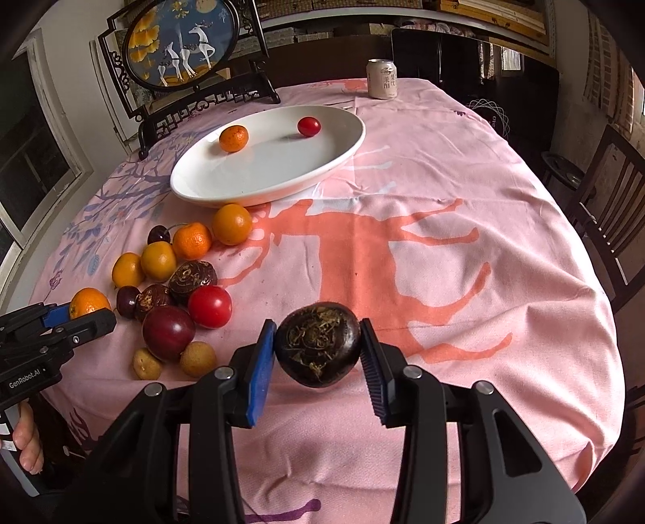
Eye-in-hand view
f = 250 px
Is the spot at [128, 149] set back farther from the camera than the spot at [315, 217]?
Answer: Yes
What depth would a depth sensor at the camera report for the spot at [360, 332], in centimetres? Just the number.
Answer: 11.0
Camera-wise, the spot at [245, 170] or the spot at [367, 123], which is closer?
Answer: spot at [245, 170]
